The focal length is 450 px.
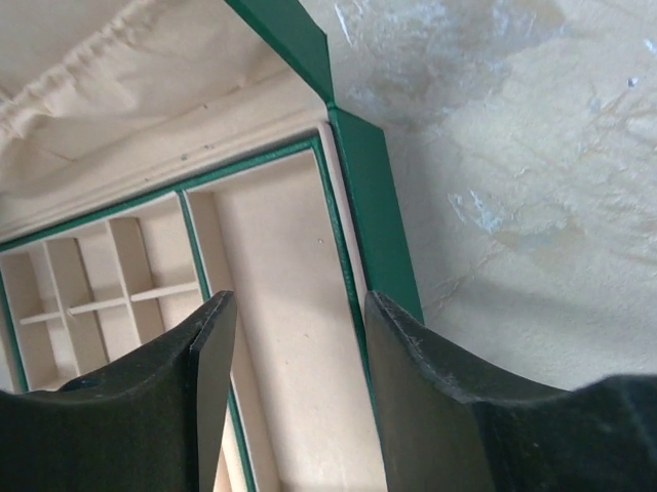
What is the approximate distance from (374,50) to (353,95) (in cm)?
2.2

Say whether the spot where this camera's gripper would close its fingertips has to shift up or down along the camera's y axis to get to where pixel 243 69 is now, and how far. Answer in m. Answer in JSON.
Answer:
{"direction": "up", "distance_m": 0.079}

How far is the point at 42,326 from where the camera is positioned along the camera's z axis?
0.811 feet

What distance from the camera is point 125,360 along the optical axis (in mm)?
86

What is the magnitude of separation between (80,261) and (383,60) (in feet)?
0.611

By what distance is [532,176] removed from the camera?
0.188 meters

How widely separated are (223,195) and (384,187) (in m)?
0.070

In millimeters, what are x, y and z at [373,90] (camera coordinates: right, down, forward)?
(20, -72, 210)

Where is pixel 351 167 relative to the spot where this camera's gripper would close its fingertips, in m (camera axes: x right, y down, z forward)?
(0.018, -0.046, 0.012)

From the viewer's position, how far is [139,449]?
0.060 meters

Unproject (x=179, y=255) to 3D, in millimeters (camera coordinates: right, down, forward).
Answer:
(-71, 5, 207)

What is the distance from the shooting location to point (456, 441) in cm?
6.0

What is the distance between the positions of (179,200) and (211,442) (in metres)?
0.111

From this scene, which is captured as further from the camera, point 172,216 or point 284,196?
point 172,216

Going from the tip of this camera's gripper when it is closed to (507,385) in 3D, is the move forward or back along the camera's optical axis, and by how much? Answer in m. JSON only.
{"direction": "back", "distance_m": 0.077}

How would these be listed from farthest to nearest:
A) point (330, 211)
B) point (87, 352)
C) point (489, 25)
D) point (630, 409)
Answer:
point (87, 352) → point (489, 25) → point (330, 211) → point (630, 409)

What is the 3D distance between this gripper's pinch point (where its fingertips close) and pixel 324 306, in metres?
0.035

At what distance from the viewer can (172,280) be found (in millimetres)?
210

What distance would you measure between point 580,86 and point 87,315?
0.254m

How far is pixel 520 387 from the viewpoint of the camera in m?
0.072

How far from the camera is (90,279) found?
0.761 ft

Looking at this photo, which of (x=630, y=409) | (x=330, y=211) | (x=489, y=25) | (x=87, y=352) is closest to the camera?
(x=630, y=409)

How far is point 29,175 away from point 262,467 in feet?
0.586

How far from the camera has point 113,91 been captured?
14.4 cm

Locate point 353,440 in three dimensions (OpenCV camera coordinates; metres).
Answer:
(0.010, 0.080, 0.181)

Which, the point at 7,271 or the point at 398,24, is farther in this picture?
the point at 7,271

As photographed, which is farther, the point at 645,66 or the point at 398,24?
the point at 398,24
